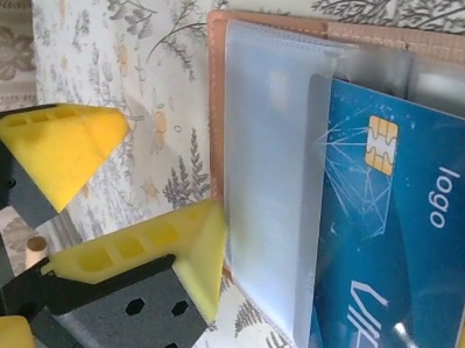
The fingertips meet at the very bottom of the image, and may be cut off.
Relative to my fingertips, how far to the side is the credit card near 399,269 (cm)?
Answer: About 3.5 centimetres to the right, I think.
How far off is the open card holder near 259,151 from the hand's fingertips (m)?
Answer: The open card holder near 259,151 is 0.061 metres away.
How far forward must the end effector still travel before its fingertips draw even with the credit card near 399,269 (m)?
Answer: Something like 0.007 metres.
